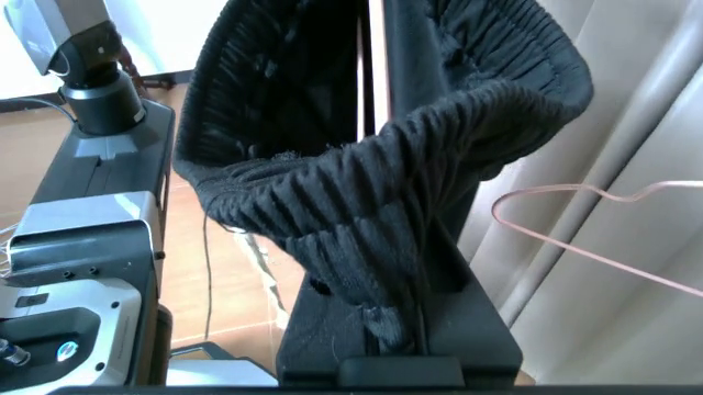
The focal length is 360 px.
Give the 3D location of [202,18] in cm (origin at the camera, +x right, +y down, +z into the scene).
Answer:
(-101.8, -127.3, 244.4)

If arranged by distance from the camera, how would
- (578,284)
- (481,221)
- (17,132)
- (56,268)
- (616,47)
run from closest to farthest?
1. (56,268)
2. (616,47)
3. (578,284)
4. (481,221)
5. (17,132)

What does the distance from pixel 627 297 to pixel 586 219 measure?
168 millimetres

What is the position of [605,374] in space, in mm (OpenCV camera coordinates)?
(603, 410, 805)

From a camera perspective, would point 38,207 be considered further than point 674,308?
No

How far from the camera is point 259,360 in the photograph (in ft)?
3.844

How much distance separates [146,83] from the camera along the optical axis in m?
2.570

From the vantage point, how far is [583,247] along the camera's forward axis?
754mm

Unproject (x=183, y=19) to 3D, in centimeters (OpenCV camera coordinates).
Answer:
(-113.6, -125.2, 241.5)

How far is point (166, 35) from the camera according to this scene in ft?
7.994

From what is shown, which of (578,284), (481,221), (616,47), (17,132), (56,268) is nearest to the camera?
(56,268)

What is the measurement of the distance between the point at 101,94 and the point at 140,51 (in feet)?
7.903

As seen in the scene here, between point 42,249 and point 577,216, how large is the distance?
0.917m

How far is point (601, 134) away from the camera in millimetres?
624

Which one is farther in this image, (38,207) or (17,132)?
(17,132)

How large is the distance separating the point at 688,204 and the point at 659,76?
7.69 inches

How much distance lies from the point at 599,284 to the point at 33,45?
103.1 centimetres

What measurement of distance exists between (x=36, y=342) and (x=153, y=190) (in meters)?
0.201

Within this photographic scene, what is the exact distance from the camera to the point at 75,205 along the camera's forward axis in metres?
0.432

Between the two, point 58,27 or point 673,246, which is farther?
point 673,246

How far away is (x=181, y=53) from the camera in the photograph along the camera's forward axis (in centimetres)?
255.2

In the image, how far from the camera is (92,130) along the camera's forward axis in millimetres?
503

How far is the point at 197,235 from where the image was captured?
155.8 centimetres
